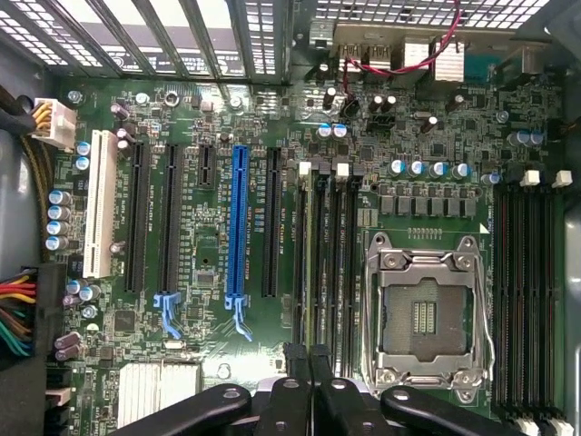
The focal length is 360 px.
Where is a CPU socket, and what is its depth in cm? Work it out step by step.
Location: (427, 338)
Opposite edges: (426, 387), (430, 249)
Apparent span = √((430 − 426)² + (387 − 249)²) = 138 px
Real span ≈ 8.4 cm
Depth = focal length × real span ÷ apparent span = 360 × 8.4 ÷ 138 = 21.9 cm
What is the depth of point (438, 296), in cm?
22.1
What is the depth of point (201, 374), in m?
0.217
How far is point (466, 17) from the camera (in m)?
0.187
